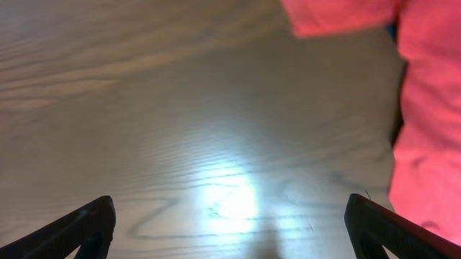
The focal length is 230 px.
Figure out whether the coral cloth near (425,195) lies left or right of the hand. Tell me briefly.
Right, no doubt.
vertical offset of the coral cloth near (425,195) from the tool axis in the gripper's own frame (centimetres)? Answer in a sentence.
It's 10.6 centimetres down in the gripper's frame.
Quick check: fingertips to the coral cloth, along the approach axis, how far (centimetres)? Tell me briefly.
13.5 centimetres ahead.
